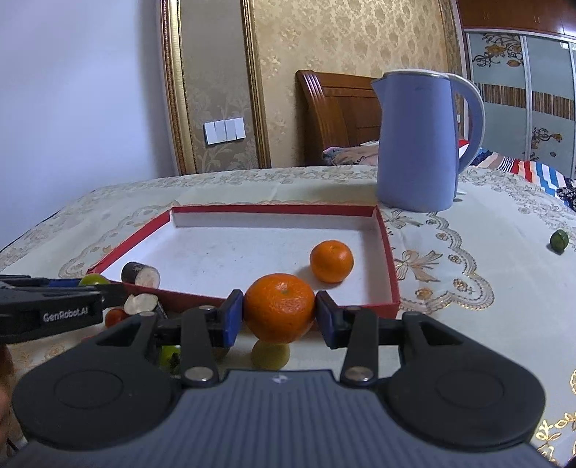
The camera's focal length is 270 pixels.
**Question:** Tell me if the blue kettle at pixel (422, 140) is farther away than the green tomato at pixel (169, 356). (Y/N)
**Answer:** Y

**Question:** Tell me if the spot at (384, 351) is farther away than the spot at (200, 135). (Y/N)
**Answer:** N

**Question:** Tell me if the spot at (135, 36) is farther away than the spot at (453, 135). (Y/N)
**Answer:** Y

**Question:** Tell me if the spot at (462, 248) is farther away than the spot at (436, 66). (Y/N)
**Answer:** N

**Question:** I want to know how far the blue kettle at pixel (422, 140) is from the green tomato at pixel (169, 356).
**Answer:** 42.8cm

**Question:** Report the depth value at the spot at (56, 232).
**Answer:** 46.5cm

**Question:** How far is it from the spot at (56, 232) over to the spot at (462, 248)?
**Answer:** 77.9cm

